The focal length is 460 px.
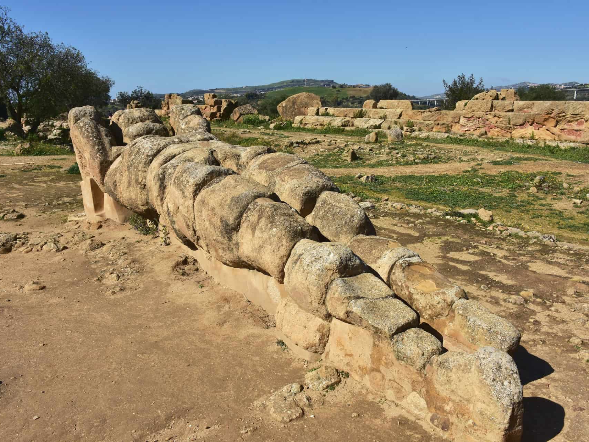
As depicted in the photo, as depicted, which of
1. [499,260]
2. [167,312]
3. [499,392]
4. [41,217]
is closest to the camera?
[499,392]

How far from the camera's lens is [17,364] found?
4864 millimetres

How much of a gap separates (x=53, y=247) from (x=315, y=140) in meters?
13.6

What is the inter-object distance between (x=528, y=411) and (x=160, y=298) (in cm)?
466

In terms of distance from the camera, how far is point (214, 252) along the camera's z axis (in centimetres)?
604

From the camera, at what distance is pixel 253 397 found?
14.3 ft

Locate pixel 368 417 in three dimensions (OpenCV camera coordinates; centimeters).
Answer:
(65, 173, 404)

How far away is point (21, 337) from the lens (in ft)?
17.8

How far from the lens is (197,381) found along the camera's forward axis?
4578 millimetres

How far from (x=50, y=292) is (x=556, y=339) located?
6.74 meters

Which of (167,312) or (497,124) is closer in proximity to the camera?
(167,312)

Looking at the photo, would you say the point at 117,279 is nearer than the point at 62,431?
No

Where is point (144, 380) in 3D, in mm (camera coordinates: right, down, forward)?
(-1513, 1605, 4588)

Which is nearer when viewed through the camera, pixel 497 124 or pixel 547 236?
pixel 547 236

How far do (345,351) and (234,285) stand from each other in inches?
93.7

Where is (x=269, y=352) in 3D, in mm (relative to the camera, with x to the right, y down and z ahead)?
(-286, 1469, 5125)

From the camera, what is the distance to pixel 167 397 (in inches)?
171

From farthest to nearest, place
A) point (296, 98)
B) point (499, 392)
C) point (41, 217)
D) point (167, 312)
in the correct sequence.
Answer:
point (296, 98) → point (41, 217) → point (167, 312) → point (499, 392)

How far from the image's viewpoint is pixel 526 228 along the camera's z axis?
898cm

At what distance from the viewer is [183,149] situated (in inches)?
284

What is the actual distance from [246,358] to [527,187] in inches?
386

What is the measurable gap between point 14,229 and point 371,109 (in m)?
18.8

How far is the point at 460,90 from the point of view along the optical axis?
28099 millimetres
